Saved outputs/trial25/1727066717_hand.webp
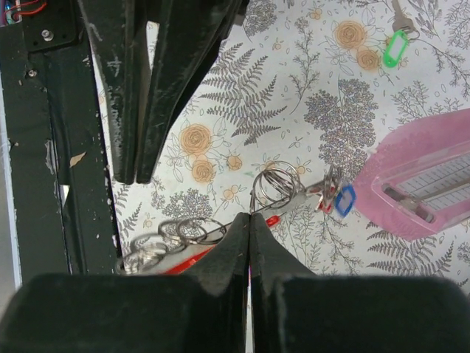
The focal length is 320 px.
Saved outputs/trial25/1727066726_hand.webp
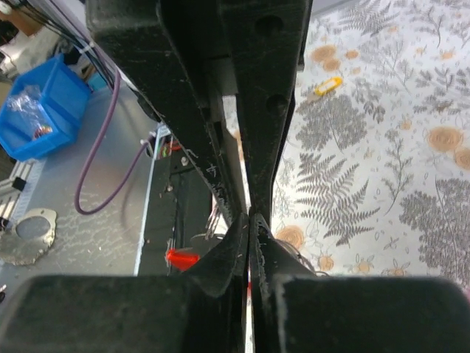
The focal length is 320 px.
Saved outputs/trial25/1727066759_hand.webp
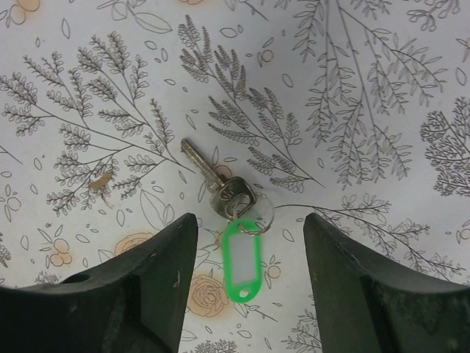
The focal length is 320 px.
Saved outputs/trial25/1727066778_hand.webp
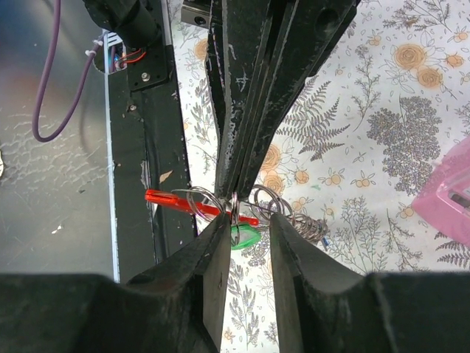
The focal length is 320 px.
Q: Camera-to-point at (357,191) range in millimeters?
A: 395
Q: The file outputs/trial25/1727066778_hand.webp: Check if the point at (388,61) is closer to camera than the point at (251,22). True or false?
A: False
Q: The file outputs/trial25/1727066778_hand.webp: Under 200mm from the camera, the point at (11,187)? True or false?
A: False
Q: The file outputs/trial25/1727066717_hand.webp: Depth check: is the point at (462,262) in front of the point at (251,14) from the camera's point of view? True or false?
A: True
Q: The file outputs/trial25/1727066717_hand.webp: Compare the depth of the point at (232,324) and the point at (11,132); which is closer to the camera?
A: point at (232,324)
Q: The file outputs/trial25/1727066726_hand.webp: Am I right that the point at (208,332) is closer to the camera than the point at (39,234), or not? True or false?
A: True
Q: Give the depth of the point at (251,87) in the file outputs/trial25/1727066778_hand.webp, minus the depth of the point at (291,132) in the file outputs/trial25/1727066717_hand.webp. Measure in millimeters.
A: -267
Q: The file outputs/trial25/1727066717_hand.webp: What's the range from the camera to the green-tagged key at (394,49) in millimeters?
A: 391
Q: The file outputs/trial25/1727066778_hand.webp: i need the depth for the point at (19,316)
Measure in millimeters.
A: 32
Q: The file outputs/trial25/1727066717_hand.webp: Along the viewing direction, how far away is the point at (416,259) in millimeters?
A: 349
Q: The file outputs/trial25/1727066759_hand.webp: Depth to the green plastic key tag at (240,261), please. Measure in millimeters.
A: 176
